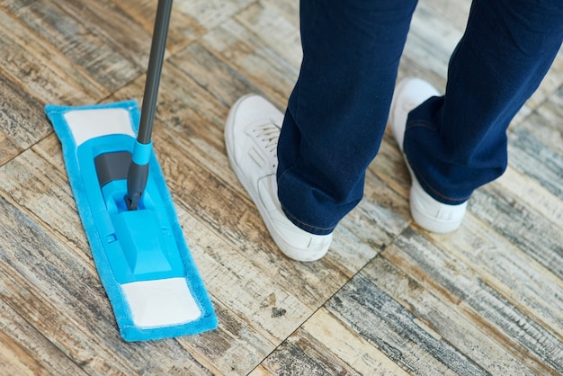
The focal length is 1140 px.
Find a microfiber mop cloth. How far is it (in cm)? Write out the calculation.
Location: (131, 236)
Edges: (81, 106), (176, 335)
Span in the image = √((176 - 81)² + (335 - 106)²) = 248 px
True span ≈ 35.6 cm
Distance = focal length × true span / span in the image = 1140 × 35.6 / 248 = 163.6 cm
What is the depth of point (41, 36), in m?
1.875
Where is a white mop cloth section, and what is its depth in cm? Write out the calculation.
Location: (161, 302)
Edges: (126, 299), (199, 308)
Span in the image = √((199 - 126)² + (308 - 299)²) = 74 px
True span ≈ 10.3 cm
Distance = focal length × true span / span in the image = 1140 × 10.3 / 74 = 158.7 cm
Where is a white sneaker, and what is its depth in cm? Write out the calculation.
Location: (261, 174)
Edges: (237, 102), (300, 260)
Span in the image = √((300 - 237)² + (260 - 102)²) = 170 px
True span ≈ 26.5 cm
Distance = focal length × true span / span in the image = 1140 × 26.5 / 170 = 177.7 cm
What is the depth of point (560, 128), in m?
2.051
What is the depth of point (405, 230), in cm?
182.2
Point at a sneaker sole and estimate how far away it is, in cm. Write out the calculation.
Location: (257, 199)
Edges: (227, 118), (297, 260)
Span in the image = √((297 - 227)² + (260 - 118)²) = 158 px
True span ≈ 23.7 cm
Distance = focal length × true span / span in the image = 1140 × 23.7 / 158 = 171.0 cm
